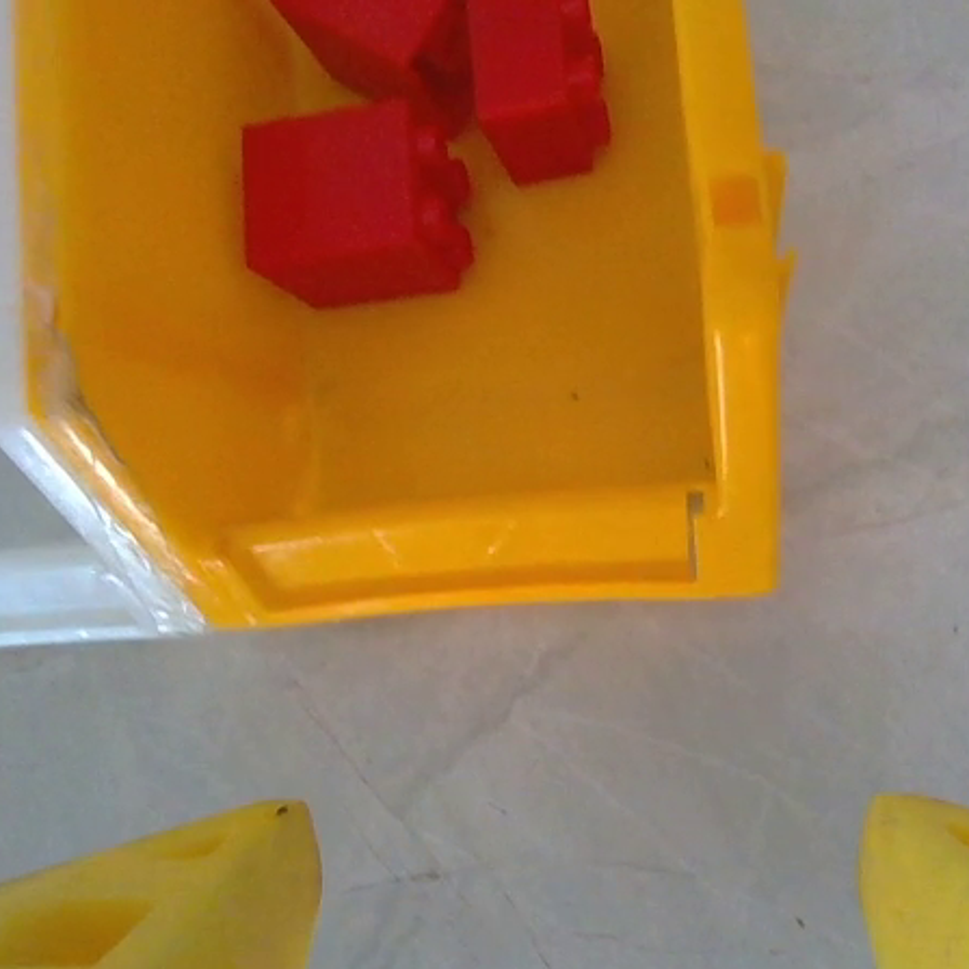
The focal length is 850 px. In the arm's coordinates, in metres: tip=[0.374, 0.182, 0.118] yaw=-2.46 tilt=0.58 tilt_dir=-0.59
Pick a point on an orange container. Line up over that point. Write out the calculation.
Orange container: pixel (498, 543)
Going straight down, the gripper lands at: (671, 718)
Error right in the picture: about -0.028 m
Error up in the picture: about 0.037 m
Picture right, in the arm's axes = (cos(yaw), sin(yaw)) = (cos(-2.46), sin(-2.46)) = (-0.777, -0.630)
Picture up, in the arm's axes = (-sin(yaw), cos(yaw)) = (0.630, -0.777)
Move = error right * picture right + error up * picture up = -0.028 * (-0.777, -0.630) + 0.037 * (0.630, -0.777) = (0.045, -0.011) m
New position = tip + move = (0.374, 0.182) + (0.045, -0.011) = (0.419, 0.171) m
Length of the move = sqrt(0.045^2 + (-0.011)^2) = 0.046 m
Lined up before the move (within 0.02 m)? 0.046 >= 0.02, so no
